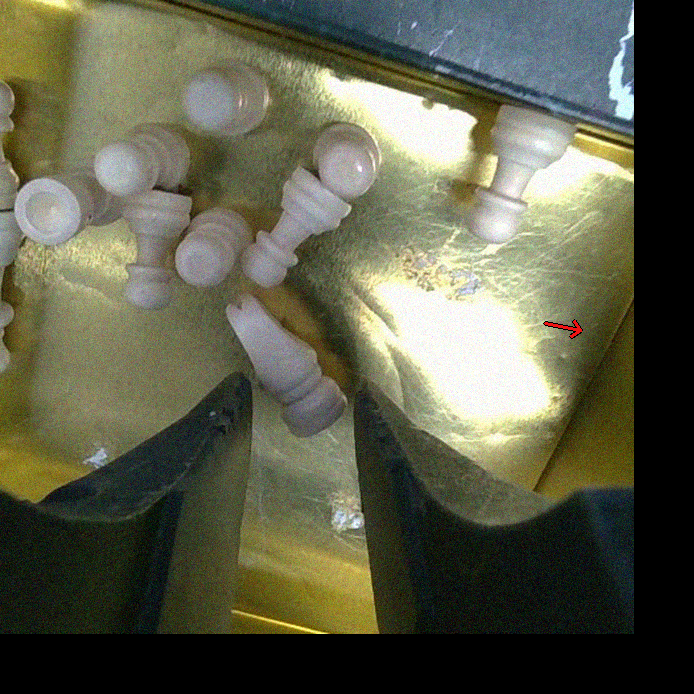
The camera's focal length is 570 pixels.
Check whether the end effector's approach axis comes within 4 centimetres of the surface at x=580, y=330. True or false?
false
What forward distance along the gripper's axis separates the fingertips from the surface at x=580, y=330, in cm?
1.1 centimetres
